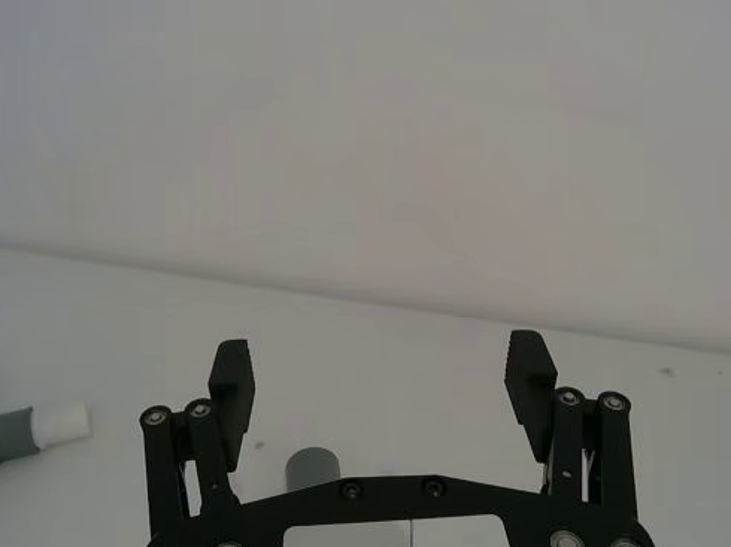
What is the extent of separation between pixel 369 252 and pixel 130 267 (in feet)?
0.71

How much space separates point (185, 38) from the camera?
0.41 meters

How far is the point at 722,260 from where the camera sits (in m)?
0.41

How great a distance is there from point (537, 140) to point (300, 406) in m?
0.23

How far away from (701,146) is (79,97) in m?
0.44

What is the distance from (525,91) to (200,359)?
28.5 cm

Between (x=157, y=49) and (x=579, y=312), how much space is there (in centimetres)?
36.3

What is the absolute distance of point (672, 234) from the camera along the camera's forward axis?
0.40 meters

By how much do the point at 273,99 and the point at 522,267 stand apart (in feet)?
0.71

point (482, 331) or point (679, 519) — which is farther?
point (482, 331)

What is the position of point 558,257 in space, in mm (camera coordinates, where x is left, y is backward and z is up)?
(-139, -425, 12)

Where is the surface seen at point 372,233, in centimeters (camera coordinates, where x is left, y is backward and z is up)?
(-0.5, -45.2, 3.1)

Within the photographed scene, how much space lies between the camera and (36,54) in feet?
1.41

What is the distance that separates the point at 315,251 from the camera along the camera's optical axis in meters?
0.47

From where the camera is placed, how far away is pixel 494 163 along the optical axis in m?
0.40

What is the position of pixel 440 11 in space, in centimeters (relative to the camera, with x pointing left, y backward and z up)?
(-4.6, -36.5, 16.1)

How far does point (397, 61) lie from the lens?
0.39m

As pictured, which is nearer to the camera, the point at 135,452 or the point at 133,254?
the point at 135,452

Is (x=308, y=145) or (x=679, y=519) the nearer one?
(x=679, y=519)

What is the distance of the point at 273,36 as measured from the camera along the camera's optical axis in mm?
395

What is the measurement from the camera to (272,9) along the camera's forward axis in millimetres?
386
